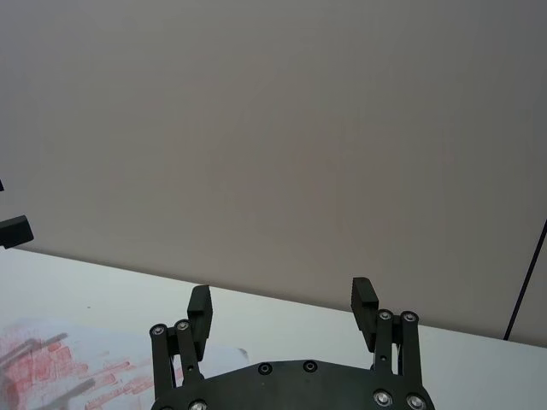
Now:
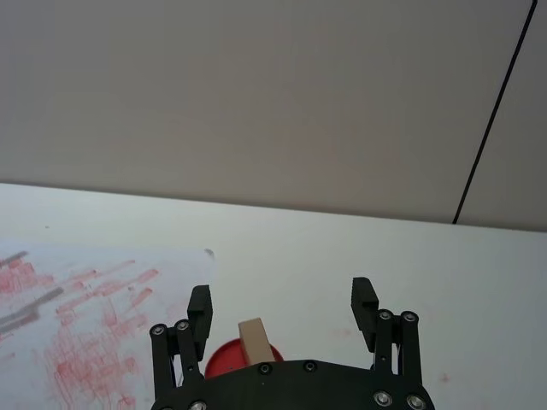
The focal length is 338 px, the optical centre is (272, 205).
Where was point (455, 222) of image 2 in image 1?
[506, 339]
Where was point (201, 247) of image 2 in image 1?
[235, 346]
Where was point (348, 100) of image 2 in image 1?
[390, 209]
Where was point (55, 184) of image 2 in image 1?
[102, 260]
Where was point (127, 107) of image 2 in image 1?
[178, 199]
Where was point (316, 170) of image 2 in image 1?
[355, 272]
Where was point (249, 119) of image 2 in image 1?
[292, 219]
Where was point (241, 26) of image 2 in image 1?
[290, 138]
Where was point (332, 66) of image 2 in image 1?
[375, 178]
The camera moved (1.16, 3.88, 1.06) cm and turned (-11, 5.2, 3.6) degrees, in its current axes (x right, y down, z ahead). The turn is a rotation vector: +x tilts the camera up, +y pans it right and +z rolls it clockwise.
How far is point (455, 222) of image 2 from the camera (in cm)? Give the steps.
Match in image 1: (506, 339)
Lens distortion: small
Corrected for the turn = (506, 339) rotated by (11, -5.2, -3.6) degrees = (458, 251)
Parallax in y = 251 − 222 = 29 px
Pixels from centre = 251 − 205 = 46 px
Depth = (focal length × move down − pixels from centre × move ahead) ÷ parallax = (338 × 3.88 − 46 × 1.06) ÷ 29 = (1311.44 − 48.76) ÷ 29 = 1262.68 ÷ 29 = 43.5 cm
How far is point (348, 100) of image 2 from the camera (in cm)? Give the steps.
Match in image 1: (390, 209)
Lens distortion: small
Corrected for the turn = (390, 209) rotated by (11, -5.2, -3.6) degrees = (356, 138)
Parallax in y = 138 − 100 = 38 px
Pixels from centre = 138 − 205 = -67 px
Depth = (focal length × move down − pixels from centre × move ahead) ÷ parallax = (338 × 3.88 − (-67) × 1.06) ÷ 38 = (1311.44 − (-71.02)) ÷ 38 = 1382.46 ÷ 38 = 36.4 cm
